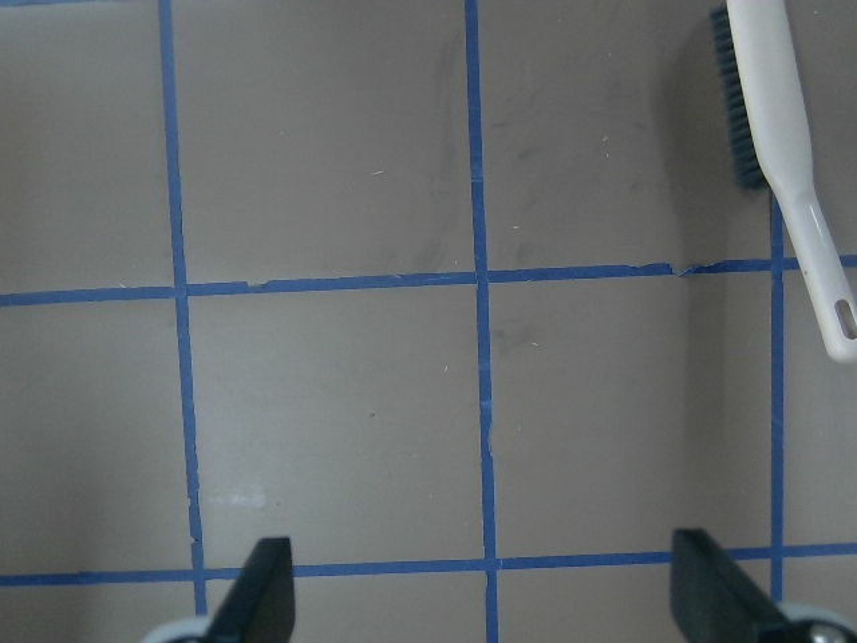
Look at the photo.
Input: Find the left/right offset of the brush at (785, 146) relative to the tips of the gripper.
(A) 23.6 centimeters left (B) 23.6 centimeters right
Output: (B) 23.6 centimeters right
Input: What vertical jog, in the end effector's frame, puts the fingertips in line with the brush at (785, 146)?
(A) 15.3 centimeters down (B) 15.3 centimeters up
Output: (B) 15.3 centimeters up
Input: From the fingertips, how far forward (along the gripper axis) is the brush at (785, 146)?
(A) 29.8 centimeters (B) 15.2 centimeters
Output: (A) 29.8 centimeters
